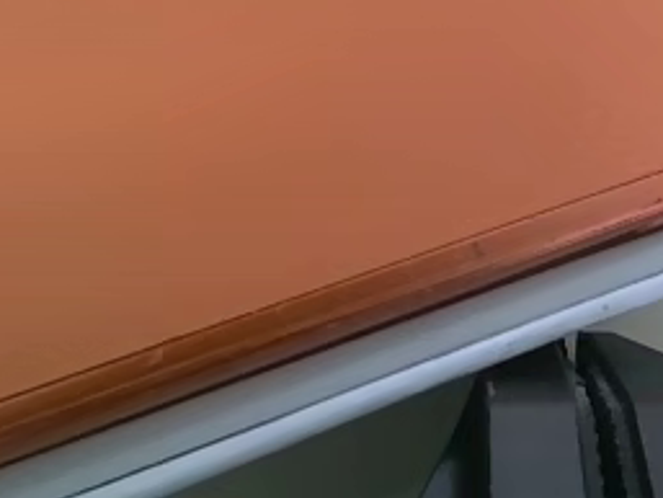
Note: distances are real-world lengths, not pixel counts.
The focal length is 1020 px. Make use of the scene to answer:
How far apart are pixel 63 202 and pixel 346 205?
0.021m

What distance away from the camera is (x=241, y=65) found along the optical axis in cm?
8.2

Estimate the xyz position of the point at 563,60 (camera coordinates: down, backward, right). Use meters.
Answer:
(-0.016, -0.086, 0.020)

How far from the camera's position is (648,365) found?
0.086m

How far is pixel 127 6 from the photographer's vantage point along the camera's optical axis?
8.2 centimetres

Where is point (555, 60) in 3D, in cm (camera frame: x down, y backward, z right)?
(-1.6, -8.6, 1.9)

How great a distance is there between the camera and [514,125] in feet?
0.273

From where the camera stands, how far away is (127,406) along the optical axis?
0.076 metres

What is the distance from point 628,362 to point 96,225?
45 millimetres

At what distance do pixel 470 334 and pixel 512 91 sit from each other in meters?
0.020

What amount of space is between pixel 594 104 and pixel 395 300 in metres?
0.024

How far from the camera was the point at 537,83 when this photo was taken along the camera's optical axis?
0.278 feet

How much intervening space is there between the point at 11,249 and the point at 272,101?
0.072 ft

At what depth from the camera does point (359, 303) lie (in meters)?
0.078

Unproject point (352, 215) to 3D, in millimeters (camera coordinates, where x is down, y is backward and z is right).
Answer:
(-3, -80, 2)

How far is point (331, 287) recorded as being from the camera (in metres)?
0.078

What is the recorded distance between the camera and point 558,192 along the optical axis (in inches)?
3.25
